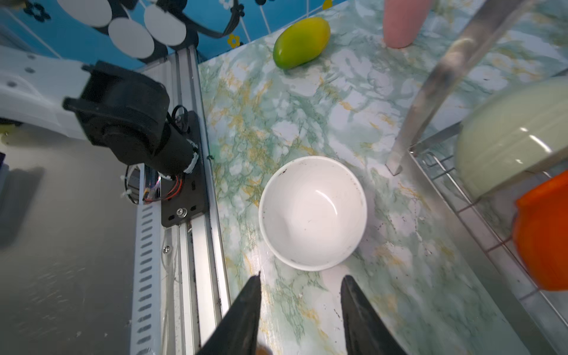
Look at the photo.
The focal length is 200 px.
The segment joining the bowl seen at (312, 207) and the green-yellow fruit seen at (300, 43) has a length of 0.279 m.
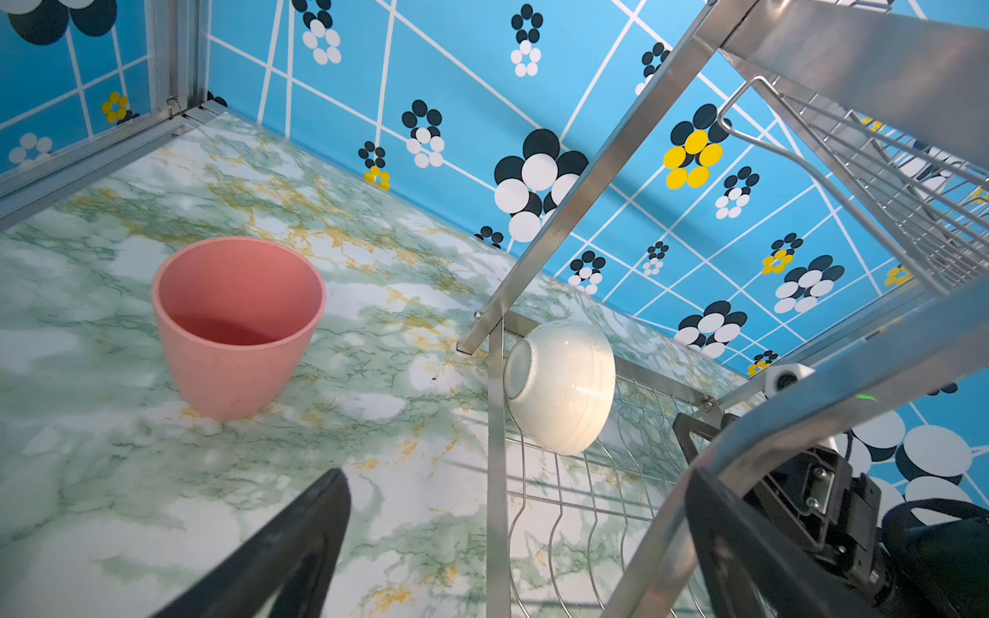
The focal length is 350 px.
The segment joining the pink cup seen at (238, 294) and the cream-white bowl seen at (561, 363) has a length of 0.253 m.
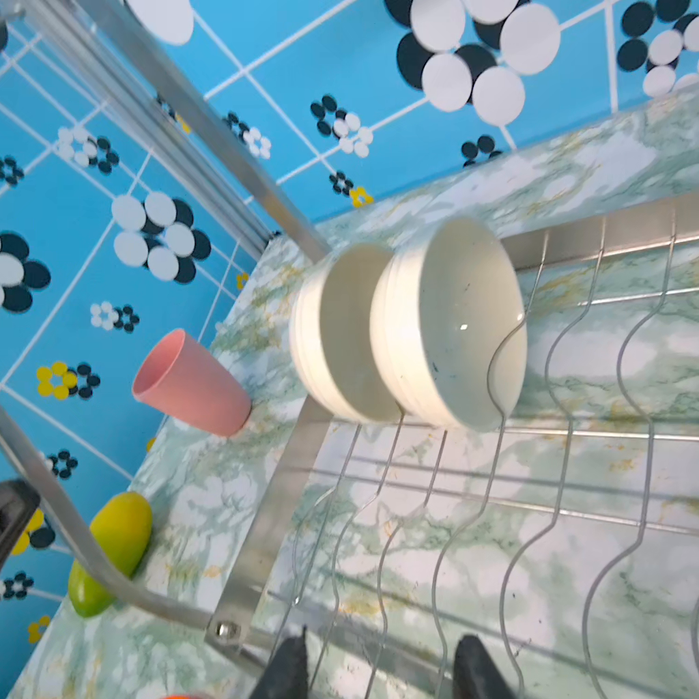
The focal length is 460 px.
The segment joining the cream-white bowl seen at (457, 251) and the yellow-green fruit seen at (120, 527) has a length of 0.433 m.
